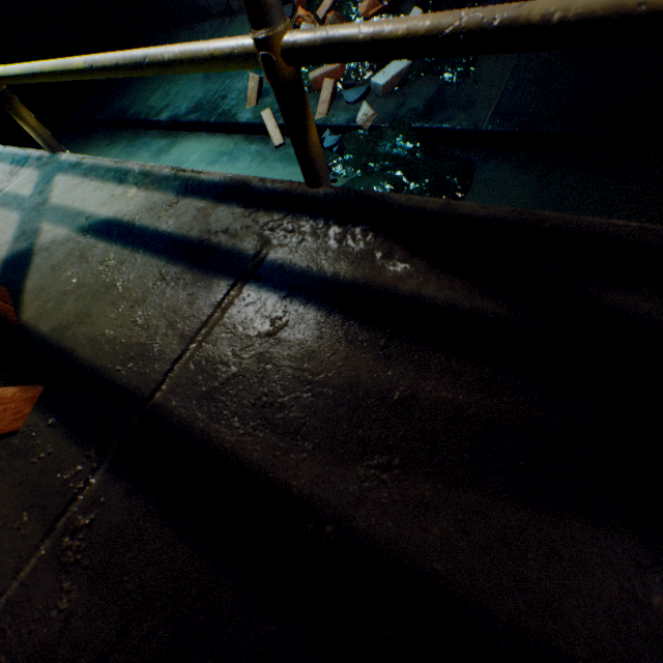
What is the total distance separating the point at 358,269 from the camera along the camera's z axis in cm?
61

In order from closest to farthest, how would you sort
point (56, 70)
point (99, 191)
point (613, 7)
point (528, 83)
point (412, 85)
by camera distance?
point (613, 7) → point (56, 70) → point (99, 191) → point (528, 83) → point (412, 85)

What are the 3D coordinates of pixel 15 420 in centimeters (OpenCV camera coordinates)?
(-59, 16, 61)

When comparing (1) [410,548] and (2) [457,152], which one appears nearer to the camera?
(1) [410,548]

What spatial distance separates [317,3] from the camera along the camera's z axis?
117 inches

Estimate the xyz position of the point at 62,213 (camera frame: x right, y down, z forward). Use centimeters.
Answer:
(-83, -36, 102)

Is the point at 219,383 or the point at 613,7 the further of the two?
the point at 219,383

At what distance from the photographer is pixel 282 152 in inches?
111

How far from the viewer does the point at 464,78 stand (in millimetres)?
2385

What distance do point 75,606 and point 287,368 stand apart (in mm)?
411

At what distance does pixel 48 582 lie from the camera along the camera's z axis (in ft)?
1.49

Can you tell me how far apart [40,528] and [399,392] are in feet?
1.89

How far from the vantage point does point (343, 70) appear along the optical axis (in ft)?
8.99

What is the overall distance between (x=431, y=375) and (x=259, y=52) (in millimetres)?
602

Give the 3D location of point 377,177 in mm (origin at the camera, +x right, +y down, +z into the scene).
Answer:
(295, -985, 2123)

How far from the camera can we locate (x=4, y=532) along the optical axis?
0.51 metres

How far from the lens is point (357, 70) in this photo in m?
2.70

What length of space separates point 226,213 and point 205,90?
3.74 meters

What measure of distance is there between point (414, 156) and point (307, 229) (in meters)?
1.96

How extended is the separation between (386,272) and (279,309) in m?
0.21

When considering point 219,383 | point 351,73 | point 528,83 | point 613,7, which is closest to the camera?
point 613,7

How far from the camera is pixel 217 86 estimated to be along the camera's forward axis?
3.50 meters

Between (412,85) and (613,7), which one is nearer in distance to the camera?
(613,7)
